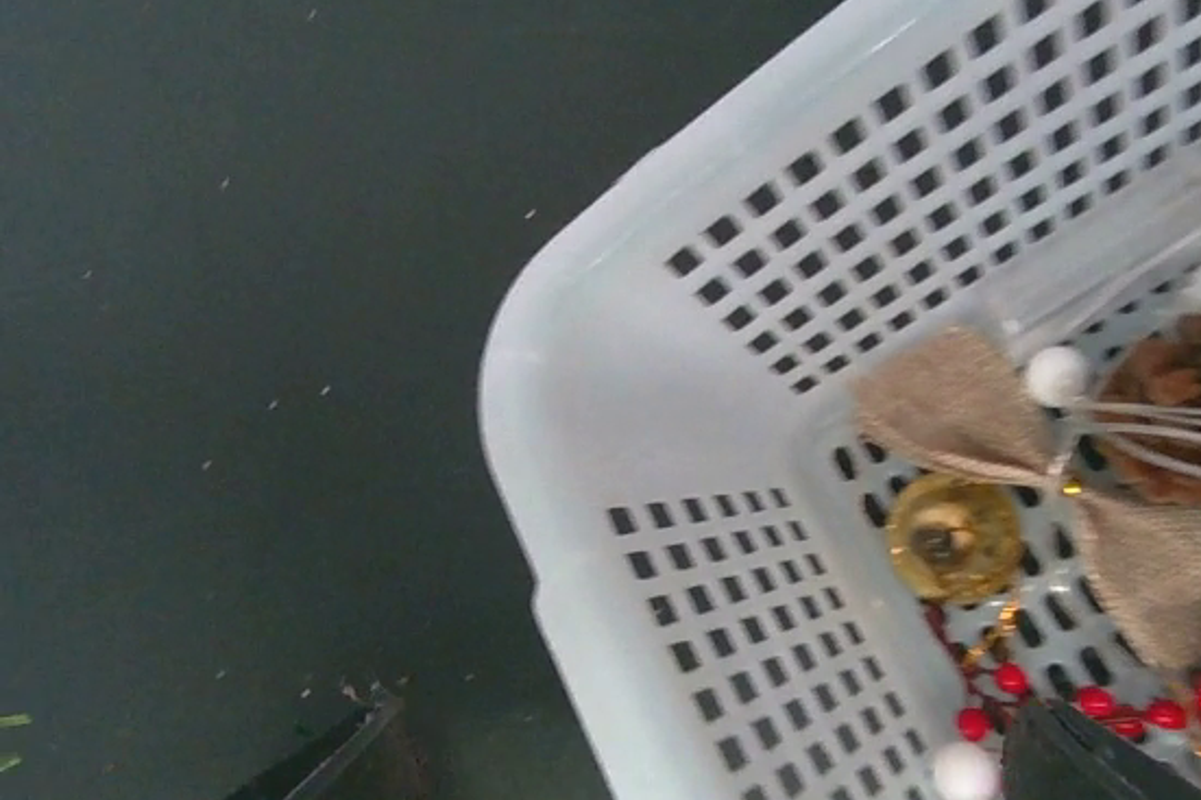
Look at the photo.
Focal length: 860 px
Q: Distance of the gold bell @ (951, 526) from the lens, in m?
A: 0.226 metres
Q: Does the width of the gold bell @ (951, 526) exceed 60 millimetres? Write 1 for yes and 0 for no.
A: 0
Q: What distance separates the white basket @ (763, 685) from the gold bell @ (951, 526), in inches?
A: 2.9 inches
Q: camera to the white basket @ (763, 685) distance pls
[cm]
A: 18.5 centimetres
